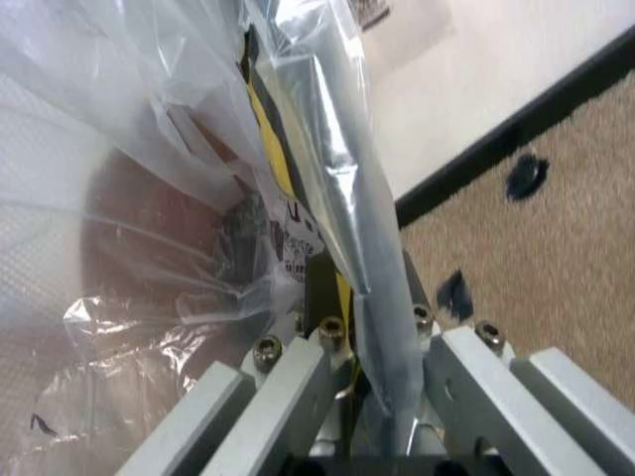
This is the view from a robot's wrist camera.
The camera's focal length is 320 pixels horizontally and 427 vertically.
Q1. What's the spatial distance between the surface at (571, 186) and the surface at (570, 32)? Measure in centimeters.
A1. 13.8

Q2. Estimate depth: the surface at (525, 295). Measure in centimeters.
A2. 40.0

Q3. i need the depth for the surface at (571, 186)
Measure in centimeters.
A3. 40.3

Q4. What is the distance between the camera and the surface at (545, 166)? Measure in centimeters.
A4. 43.3

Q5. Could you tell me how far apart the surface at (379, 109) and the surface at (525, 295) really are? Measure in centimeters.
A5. 25.7

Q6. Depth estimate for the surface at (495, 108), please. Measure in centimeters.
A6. 43.4

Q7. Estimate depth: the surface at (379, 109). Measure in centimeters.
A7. 43.2

